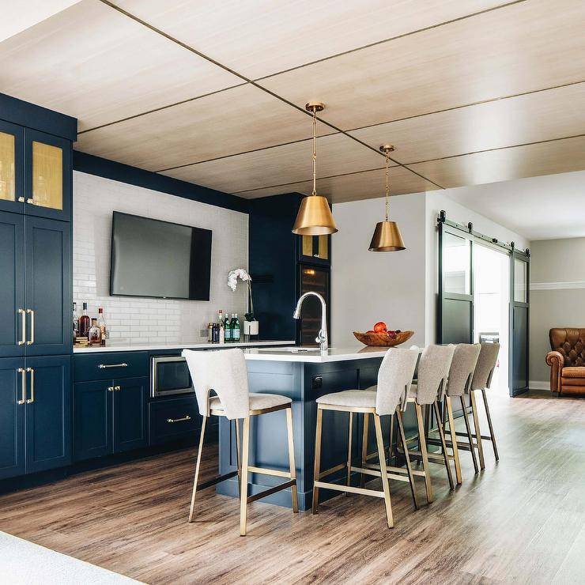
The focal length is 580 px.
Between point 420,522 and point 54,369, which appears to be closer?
point 420,522

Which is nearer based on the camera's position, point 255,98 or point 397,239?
point 255,98

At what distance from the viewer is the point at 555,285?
1049cm

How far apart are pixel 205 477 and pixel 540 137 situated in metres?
3.58

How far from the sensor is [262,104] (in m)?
3.82

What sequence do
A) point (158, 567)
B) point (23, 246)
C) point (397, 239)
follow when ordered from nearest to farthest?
point (158, 567) < point (23, 246) < point (397, 239)

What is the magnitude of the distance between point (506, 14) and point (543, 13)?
17 cm

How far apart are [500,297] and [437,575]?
7.91 m

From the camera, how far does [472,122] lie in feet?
13.6

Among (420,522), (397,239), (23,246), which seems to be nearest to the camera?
(420,522)

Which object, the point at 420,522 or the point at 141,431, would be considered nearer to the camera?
the point at 420,522

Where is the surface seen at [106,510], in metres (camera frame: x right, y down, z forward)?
(-1.10, 1.28, 3.42)

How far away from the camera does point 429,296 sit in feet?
21.5

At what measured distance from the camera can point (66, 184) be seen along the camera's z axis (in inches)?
163

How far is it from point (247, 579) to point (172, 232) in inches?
149

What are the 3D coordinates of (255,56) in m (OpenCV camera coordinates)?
(-0.20, -1.27, 3.14)

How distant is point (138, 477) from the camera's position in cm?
416

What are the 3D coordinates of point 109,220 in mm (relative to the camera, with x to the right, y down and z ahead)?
(-1635, -639, 5191)

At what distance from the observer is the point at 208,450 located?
197 inches

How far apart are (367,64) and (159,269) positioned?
3.04 meters

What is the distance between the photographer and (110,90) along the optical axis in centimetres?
359

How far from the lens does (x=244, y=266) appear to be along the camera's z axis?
6680mm

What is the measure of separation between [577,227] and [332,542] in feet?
26.3
